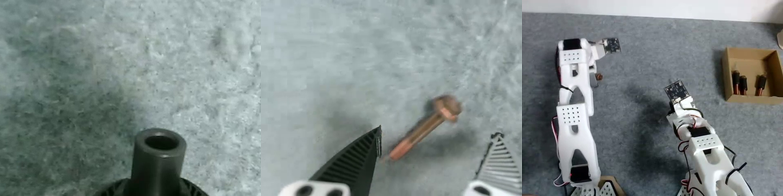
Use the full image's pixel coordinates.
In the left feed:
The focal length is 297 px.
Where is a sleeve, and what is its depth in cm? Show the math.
Pixel: (157, 171)
Endpoints: (131, 175), (179, 182)
Size in pixels = √((179 − 131)² + (182 − 175)²) = 49 px
True size ≈ 1.9 cm
Distance from the camera = focal length × true size / size in pixels = 297 × 1.9 / 49 = 11.5 cm
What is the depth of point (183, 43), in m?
0.174
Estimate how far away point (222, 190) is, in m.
0.157
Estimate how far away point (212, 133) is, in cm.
16.4
